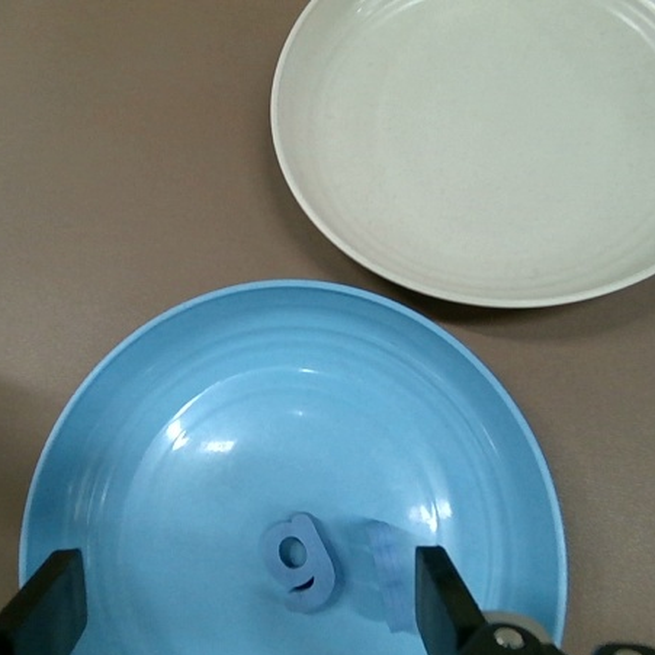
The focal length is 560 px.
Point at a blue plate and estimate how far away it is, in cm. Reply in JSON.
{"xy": [111, 436], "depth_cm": 23.3}
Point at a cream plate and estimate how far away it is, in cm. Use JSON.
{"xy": [503, 131], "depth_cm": 25.5}
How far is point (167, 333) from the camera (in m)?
0.232
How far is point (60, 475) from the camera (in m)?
0.223
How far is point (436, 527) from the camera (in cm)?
21.4
